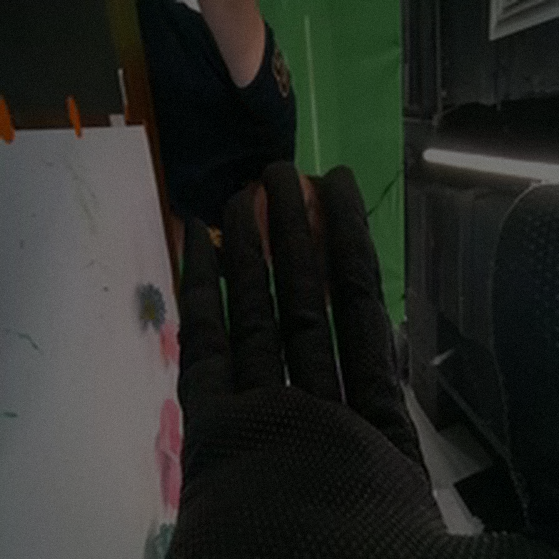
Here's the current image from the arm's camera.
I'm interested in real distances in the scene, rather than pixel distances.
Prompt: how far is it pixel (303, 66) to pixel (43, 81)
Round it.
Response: 131 centimetres

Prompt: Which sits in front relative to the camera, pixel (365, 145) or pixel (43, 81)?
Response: pixel (43, 81)

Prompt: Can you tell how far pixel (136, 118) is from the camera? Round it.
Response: 39 centimetres

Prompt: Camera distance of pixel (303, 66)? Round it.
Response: 138 centimetres

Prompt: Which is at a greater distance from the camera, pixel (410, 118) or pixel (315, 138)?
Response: pixel (410, 118)

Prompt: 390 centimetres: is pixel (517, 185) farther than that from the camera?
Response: nope

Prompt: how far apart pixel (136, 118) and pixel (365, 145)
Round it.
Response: 127 centimetres

